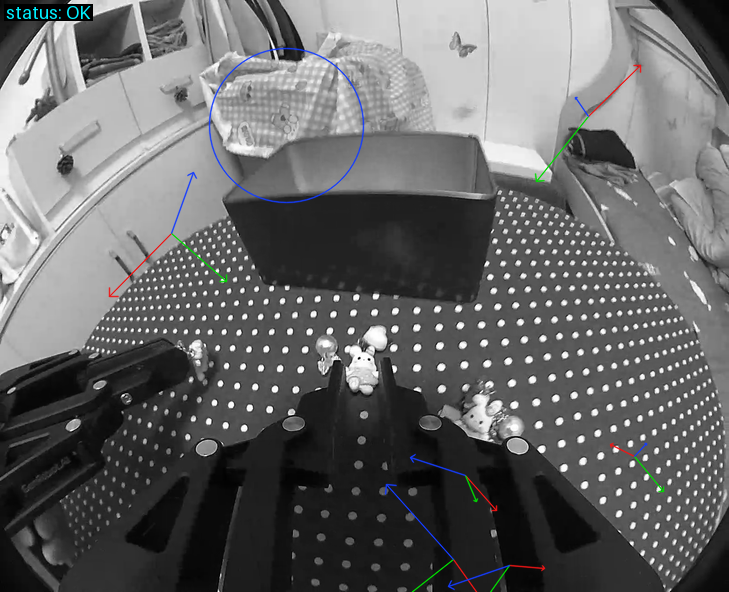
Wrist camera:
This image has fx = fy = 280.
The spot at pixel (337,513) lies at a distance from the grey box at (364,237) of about 129mm.
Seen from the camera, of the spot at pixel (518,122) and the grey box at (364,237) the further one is the spot at pixel (518,122).
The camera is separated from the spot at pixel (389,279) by 156mm.
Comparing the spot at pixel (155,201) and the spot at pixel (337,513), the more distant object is the spot at pixel (155,201).
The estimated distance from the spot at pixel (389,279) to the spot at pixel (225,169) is 892mm.
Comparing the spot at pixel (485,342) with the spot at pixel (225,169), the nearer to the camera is the spot at pixel (485,342).
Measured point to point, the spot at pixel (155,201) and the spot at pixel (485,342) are 809mm apart.
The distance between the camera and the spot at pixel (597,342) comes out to 121mm.
